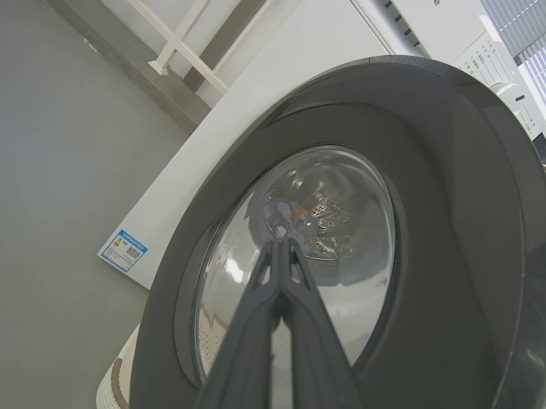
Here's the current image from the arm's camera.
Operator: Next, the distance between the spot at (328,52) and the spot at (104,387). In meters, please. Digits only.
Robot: 0.595
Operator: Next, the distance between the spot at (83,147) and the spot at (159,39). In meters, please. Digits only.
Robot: 0.580
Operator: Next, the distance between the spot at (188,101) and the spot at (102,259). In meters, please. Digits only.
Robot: 0.752
